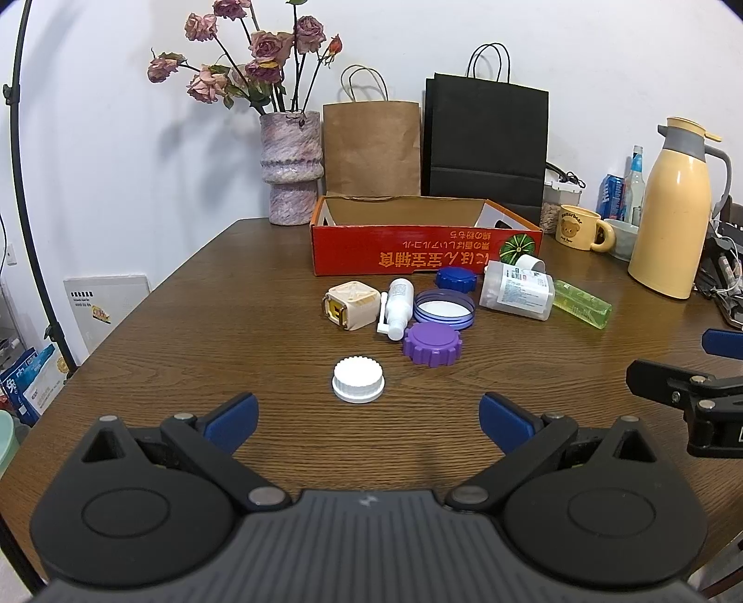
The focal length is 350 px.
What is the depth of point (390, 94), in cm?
67.6
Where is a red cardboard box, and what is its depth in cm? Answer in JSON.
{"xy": [418, 251], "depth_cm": 46.0}
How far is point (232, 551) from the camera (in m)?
0.04
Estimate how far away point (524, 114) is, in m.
0.59
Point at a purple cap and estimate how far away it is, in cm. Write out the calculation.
Position in the image: (432, 343)
Endpoints: (404, 338), (460, 351)
Size in pixels = sqrt((460 - 404)**2 + (351 - 338)**2) = 57 px
Physical size ~ 5.3 cm
Depth = focal length * physical size / size in pixels = 350 * 5.3 / 57 = 32.5 cm
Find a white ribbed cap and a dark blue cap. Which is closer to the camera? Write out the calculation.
White ribbed cap: at (358, 379), depth ~ 26.1 cm
Dark blue cap: at (455, 279), depth ~ 42.7 cm
Comparison: 26.1 < 42.7
Closer to the camera: white ribbed cap
